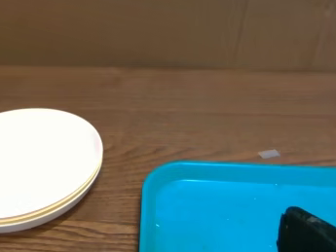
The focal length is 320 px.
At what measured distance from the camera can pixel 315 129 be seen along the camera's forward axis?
46.2 cm

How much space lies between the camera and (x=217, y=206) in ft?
1.07

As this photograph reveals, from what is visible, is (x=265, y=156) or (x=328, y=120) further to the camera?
(x=328, y=120)

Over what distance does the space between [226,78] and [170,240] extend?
1.215 feet

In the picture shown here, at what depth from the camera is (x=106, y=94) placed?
1.673 ft

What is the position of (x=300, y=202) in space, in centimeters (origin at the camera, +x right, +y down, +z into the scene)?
(13.1, 7.5, 34.0)

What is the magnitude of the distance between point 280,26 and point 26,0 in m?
0.46

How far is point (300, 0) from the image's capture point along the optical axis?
557mm

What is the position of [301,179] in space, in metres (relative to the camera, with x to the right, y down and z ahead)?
(0.140, 0.056, 0.360)

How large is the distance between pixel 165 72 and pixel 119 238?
0.37 m

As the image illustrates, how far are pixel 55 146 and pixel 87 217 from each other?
0.11 metres

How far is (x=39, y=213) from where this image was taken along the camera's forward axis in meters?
0.28

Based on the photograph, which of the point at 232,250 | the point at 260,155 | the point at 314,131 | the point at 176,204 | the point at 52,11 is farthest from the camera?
the point at 52,11

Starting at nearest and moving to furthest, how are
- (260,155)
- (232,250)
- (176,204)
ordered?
(232,250) → (176,204) → (260,155)

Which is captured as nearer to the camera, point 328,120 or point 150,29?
point 328,120

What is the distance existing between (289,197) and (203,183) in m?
0.09

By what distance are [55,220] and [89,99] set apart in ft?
0.79

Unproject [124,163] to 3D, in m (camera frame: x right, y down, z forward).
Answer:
(-0.052, 0.044, 0.372)

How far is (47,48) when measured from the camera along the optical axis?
0.59m

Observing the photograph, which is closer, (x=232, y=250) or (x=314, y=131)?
(x=232, y=250)

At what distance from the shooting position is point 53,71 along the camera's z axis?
1.885 feet

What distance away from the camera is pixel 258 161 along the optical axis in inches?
15.55

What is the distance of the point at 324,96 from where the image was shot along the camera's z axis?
54.6 cm
